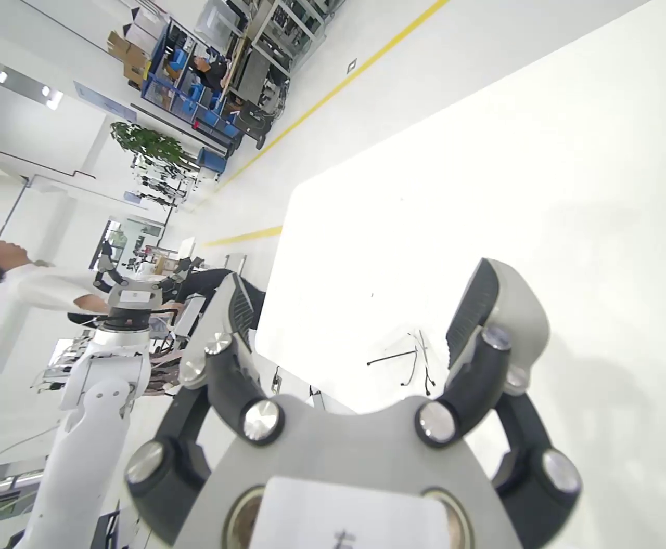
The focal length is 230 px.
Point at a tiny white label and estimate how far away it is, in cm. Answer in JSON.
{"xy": [299, 513], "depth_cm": 4.3}
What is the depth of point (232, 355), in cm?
7.8
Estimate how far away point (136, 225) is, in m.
5.452
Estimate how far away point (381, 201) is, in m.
0.522
